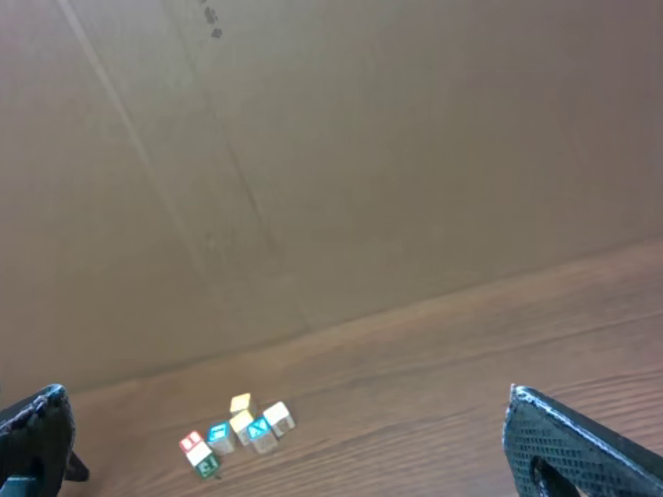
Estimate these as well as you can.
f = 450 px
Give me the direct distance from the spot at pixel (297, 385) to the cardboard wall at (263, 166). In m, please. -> I'd say 0.357 m.
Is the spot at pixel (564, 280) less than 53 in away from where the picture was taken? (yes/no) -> yes
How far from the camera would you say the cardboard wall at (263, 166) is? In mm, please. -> Depth: 714 mm.
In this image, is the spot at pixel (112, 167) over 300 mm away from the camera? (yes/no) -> yes
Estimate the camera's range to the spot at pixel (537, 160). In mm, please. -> Close to 705 mm.
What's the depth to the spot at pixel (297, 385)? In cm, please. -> Depth: 71.9 cm.
